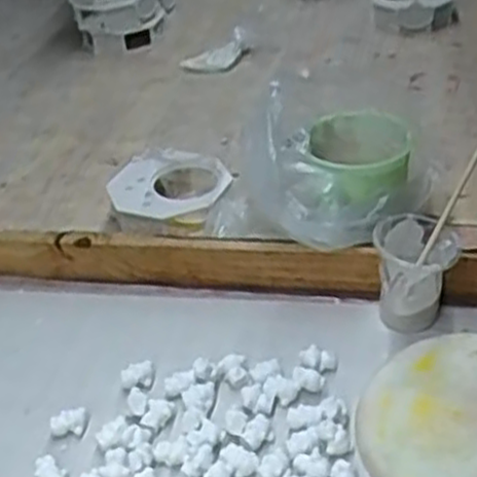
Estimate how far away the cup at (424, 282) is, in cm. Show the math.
Opposite edges: (416, 214), (416, 332)
Actual size ≈ 9.2 cm
Size in the image = 332 − 214 = 118 px
Focal length ≈ 800 px
Distance from the camera = focal length × actual size ÷ size in the image = 800 × 9.2 ÷ 118 = 62.4 cm
